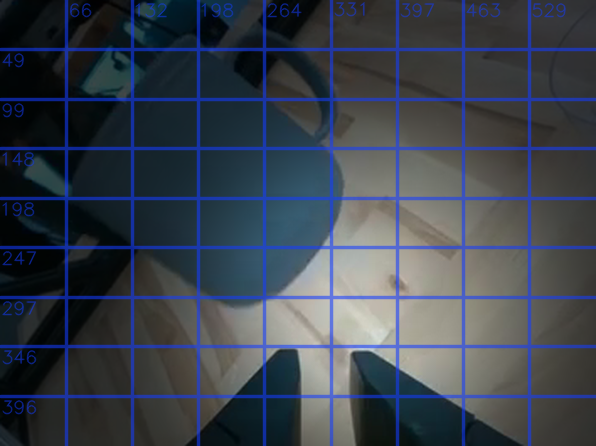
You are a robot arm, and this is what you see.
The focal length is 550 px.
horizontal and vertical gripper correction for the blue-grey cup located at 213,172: left by 3.7cm; up by 2.1cm
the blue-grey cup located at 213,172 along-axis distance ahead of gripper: 10.8cm
